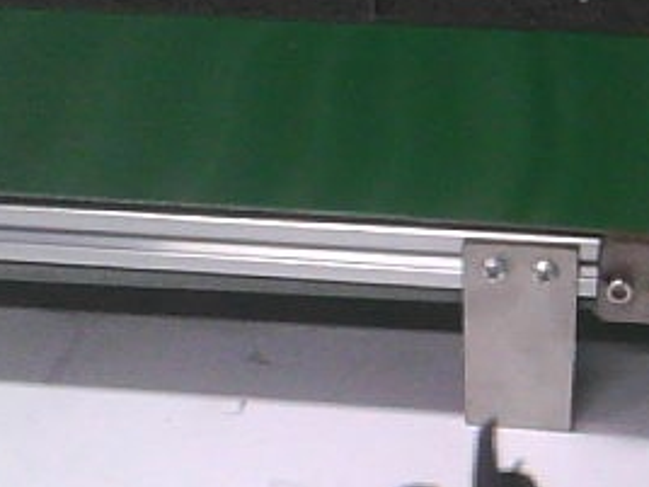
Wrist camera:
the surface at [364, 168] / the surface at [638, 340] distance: 114 mm.
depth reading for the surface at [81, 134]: 402 mm.
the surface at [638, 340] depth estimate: 400 mm.
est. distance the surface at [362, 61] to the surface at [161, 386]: 138 mm.
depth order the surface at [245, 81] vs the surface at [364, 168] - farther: The surface at [245, 81].
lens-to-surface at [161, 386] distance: 403 mm.
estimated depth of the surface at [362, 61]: 439 mm.
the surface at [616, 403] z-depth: 375 mm.
